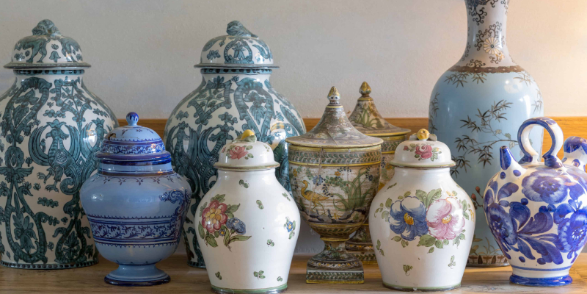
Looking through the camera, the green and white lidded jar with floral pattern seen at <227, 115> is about 160.7 cm away.
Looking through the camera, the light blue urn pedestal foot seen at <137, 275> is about 155.4 cm away.
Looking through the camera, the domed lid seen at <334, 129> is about 154.2 cm away.
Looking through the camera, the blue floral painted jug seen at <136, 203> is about 149.5 cm away.
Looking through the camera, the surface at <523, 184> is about 147.9 cm away.
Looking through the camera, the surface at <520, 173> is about 149.4 cm away.
